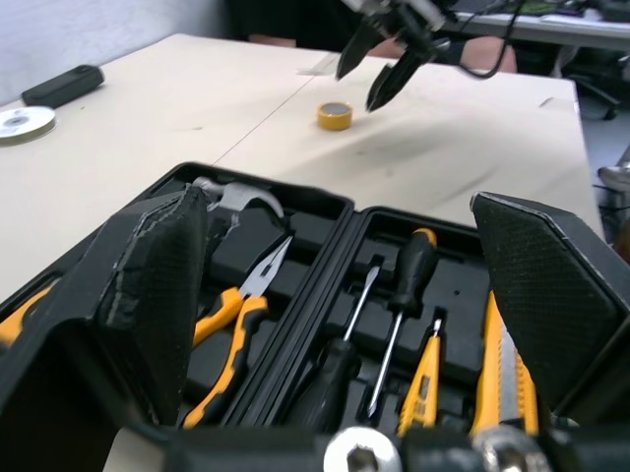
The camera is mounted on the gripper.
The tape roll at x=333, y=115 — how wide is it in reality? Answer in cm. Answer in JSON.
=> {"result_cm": 4.5}
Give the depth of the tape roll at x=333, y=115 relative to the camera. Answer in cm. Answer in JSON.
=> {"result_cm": 50.4}
